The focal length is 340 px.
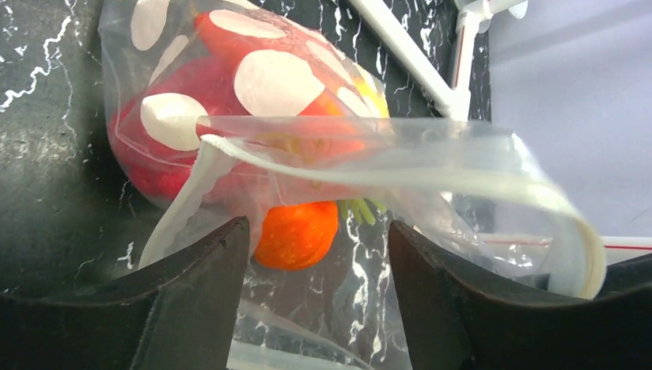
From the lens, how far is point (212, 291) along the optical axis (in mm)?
102

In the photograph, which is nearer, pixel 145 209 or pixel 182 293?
pixel 182 293

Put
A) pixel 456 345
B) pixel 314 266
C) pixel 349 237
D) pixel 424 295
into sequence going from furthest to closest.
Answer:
pixel 349 237 → pixel 314 266 → pixel 424 295 → pixel 456 345

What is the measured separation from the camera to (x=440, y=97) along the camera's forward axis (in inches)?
17.71

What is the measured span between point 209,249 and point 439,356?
72mm

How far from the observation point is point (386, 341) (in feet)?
1.234

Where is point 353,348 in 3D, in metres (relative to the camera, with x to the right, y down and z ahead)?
(0.027, 0.162, 0.338)

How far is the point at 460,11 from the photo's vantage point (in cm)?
55.0

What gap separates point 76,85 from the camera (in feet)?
0.626

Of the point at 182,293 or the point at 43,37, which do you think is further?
the point at 43,37

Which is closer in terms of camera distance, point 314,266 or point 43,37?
point 43,37

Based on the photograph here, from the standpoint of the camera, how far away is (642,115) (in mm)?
527

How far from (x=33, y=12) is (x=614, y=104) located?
726 millimetres

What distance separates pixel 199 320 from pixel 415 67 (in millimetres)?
398

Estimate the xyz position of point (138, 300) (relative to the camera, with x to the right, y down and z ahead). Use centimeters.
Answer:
(-3.5, 2.2, 6.3)

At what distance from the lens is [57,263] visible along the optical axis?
180 mm

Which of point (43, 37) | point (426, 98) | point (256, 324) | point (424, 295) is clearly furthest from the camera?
point (426, 98)

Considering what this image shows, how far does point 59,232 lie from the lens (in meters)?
0.182

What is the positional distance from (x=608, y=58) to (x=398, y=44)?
42.1cm

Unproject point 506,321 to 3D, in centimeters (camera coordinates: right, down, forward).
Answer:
(3.0, 2.2, 5.6)

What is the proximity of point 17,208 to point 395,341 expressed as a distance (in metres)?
0.361

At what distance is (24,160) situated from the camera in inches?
6.82
